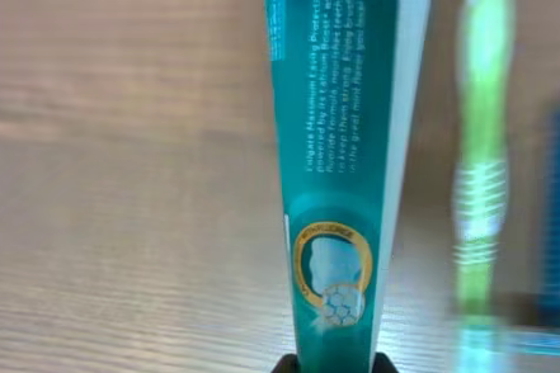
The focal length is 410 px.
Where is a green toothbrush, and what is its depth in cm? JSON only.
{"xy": [484, 37], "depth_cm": 19.8}
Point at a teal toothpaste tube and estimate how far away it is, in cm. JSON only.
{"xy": [346, 43], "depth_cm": 5.8}
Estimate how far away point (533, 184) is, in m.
0.20
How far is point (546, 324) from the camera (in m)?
0.20
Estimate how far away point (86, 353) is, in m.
0.24
